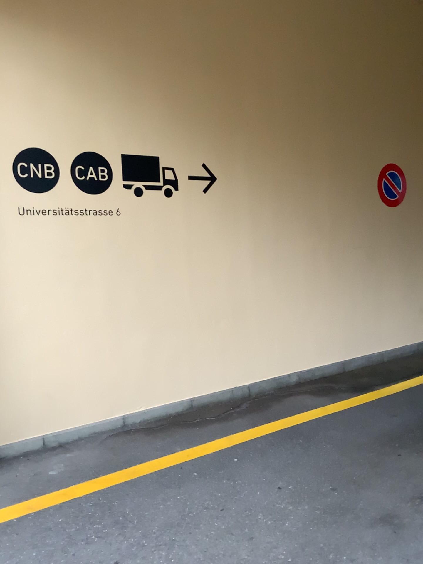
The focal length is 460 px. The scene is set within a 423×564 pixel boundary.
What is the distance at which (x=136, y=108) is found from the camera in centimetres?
382

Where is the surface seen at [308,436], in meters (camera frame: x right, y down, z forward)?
(0.73, 1.19, 3.44)

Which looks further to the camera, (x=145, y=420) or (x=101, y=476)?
(x=145, y=420)

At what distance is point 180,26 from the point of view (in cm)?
399

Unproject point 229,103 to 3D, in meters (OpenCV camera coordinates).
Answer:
(0.17, -1.59, 4.28)

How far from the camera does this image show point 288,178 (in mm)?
4672

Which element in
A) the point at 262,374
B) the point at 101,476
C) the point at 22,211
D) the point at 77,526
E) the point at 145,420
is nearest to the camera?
the point at 77,526

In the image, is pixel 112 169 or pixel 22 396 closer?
pixel 22 396

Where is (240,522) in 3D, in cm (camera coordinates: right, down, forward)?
(15, 129, 243)

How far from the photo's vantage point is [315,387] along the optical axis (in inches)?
179

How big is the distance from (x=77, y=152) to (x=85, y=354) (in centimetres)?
158

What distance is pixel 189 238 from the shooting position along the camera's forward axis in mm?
4137

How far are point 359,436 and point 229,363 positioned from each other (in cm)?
140

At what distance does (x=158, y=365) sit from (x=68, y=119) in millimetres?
2128

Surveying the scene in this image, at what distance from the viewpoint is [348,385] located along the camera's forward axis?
4.54m

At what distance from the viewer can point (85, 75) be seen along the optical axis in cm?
359

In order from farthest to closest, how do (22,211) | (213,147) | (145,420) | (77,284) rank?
(213,147), (145,420), (77,284), (22,211)

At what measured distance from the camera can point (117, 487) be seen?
2.83 meters

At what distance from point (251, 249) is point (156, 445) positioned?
6.57 ft

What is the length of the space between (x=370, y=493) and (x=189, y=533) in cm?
105

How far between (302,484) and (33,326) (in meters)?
2.17

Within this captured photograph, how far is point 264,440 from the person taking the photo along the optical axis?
3404mm
